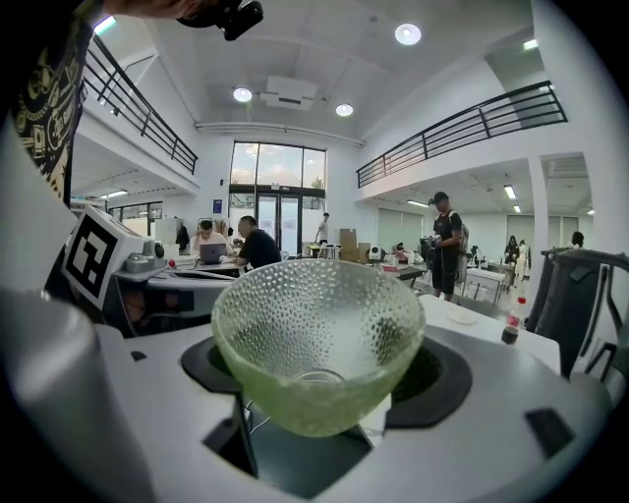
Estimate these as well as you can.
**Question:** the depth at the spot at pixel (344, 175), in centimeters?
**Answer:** 543.9

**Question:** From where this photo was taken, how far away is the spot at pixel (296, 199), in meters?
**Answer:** 5.286

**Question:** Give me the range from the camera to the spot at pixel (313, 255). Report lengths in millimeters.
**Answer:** 5381

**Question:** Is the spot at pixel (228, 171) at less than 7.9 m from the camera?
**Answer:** Yes

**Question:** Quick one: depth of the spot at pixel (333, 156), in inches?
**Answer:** 207.0

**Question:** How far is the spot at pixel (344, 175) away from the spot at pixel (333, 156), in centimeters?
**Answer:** 85.9

